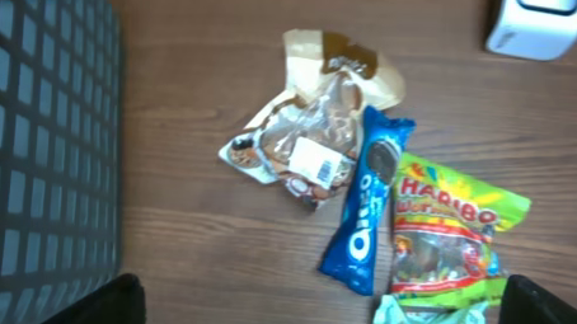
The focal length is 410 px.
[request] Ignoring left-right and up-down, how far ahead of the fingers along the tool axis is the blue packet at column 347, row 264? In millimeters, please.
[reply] Approximately 252 mm
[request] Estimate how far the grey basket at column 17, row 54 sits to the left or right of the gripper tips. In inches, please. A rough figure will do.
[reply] 8 in left
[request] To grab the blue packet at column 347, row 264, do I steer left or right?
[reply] Right
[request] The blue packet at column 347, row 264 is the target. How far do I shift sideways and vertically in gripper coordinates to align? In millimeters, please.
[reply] 31 mm right and 211 mm down
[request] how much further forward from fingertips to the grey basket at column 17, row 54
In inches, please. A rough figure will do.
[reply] Approximately 8 in
